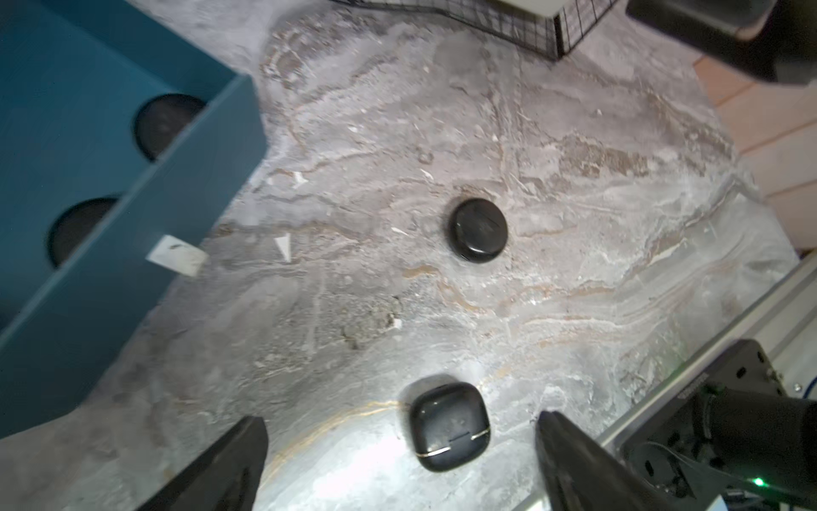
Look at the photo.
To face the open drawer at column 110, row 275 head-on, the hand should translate 12.6 cm left and 2.7 cm up.
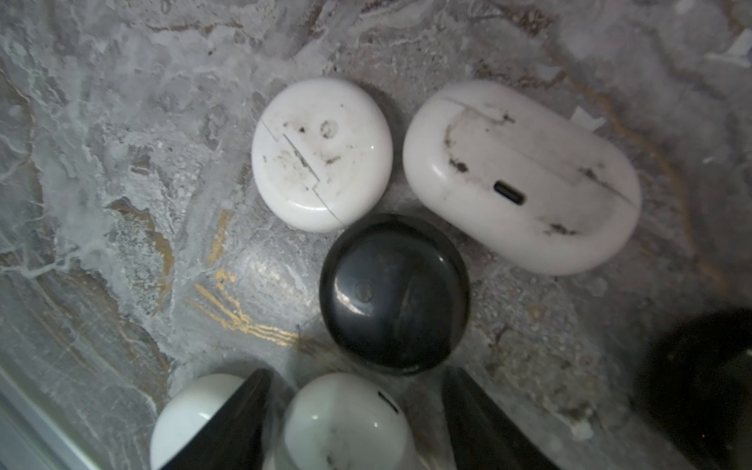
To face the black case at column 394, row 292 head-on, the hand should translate 1.0 cm right and 3.7 cm up.
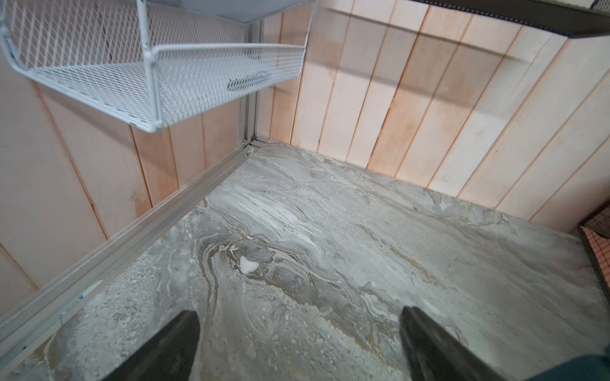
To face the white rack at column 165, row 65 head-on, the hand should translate 8.0 cm left and 9.5 cm up.
